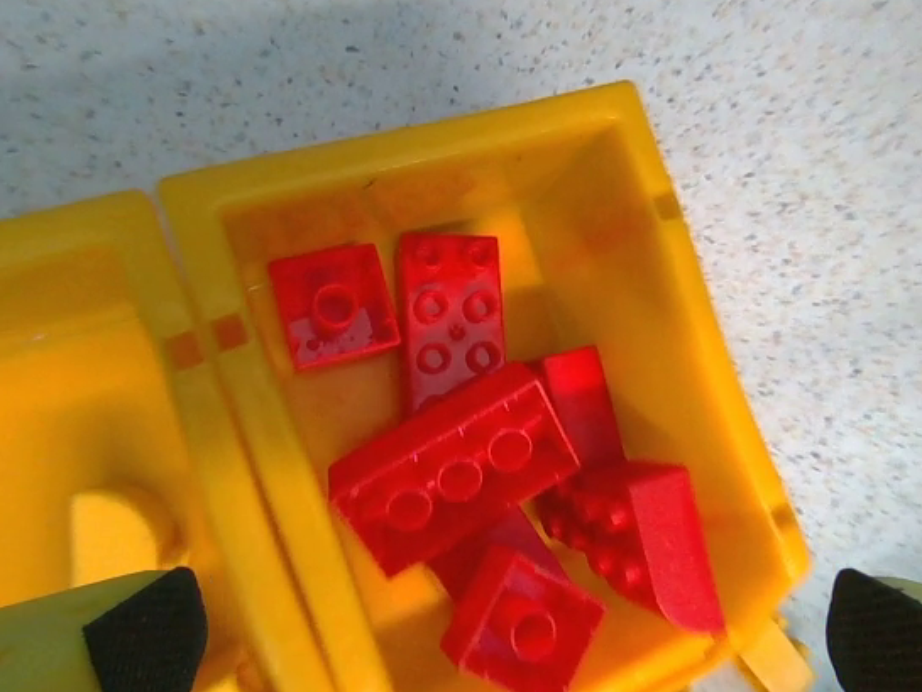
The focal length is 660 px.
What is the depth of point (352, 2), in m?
0.229
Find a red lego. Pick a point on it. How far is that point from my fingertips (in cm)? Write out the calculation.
Where the fingertips would meet: at (516, 608), depth ≈ 9.3 cm
Red lego: at (335, 312), depth ≈ 19.5 cm
Ahead = object depth − fingertip depth = 19.5 − 9.3 = 10.2 cm
Right of the fingertips ≈ -5.2 cm
Down from the fingertips ≈ -5.0 cm
Straight-line distance = √(ahead² + right² + down²) = √(10.2² + (-5.2)² + (-5.0)²) = 12.5 cm
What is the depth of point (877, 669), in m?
0.082
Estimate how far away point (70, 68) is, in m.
0.200
